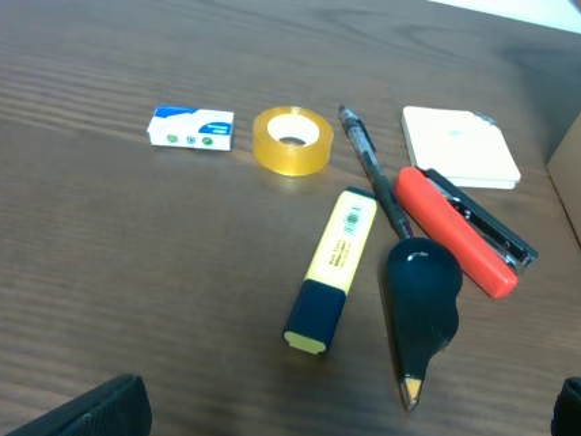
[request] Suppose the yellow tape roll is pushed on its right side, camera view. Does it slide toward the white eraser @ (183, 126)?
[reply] Yes.
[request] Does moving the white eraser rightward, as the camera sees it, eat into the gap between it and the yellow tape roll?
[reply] Yes.
